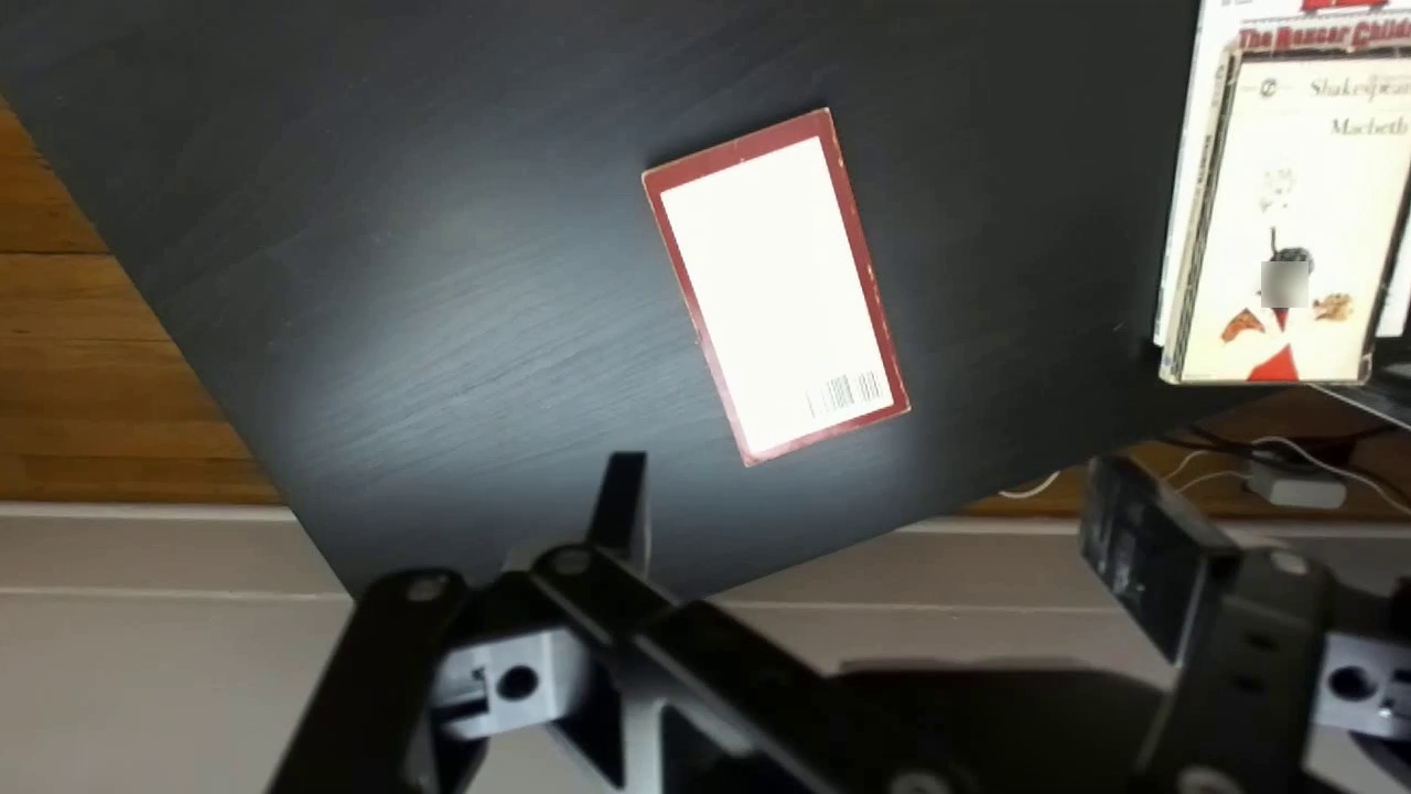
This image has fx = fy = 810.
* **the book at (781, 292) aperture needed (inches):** 4.3
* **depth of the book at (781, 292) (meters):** 0.478
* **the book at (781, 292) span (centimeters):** 19.0
